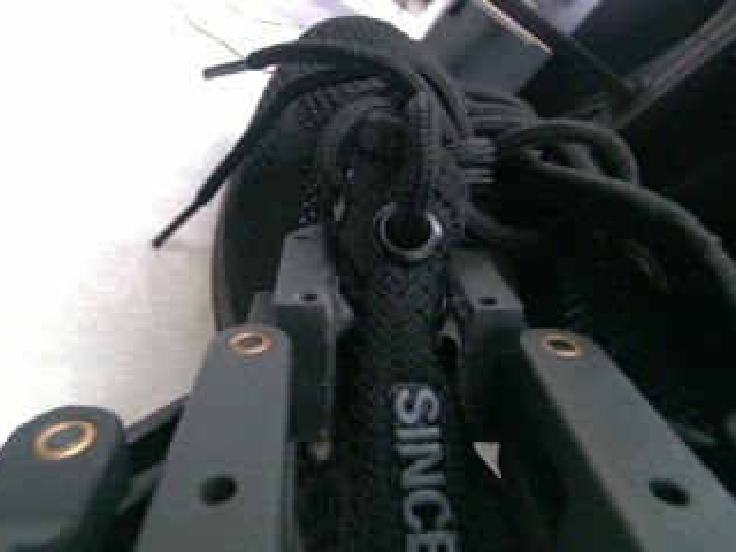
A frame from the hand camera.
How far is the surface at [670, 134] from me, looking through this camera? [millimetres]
Close to 2023 millimetres.
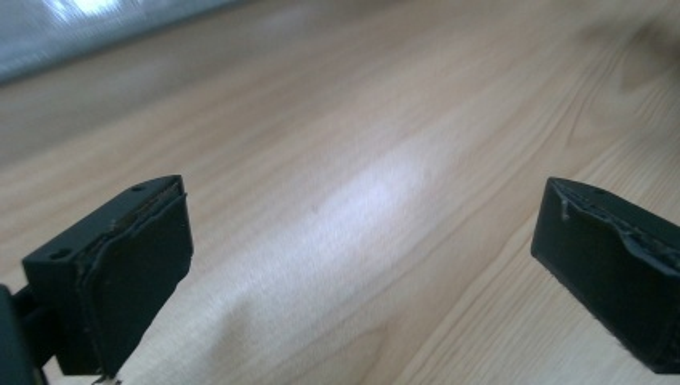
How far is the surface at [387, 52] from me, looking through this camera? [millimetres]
Close to 209 millimetres.
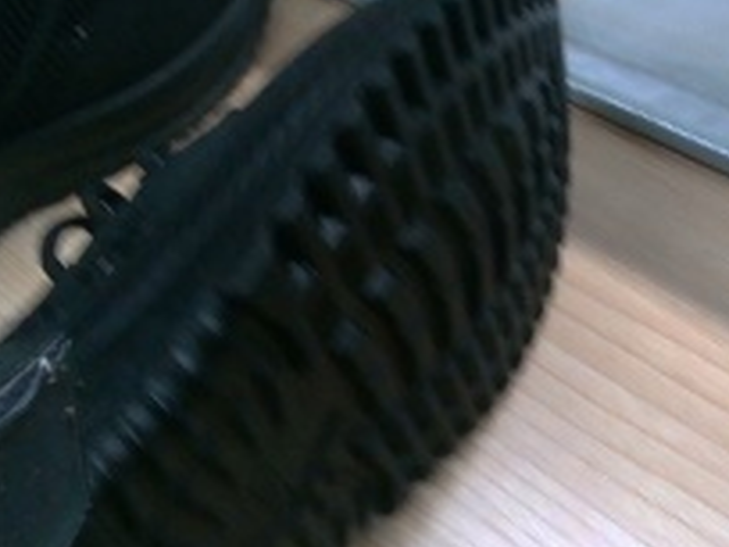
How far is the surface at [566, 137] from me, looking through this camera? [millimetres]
Close to 209 millimetres.
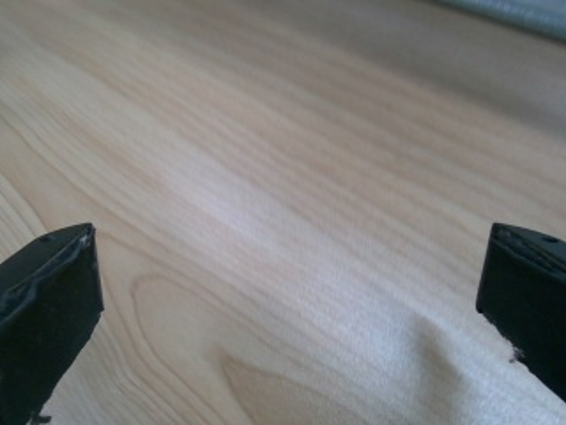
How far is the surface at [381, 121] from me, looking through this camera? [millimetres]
Close to 166 millimetres.
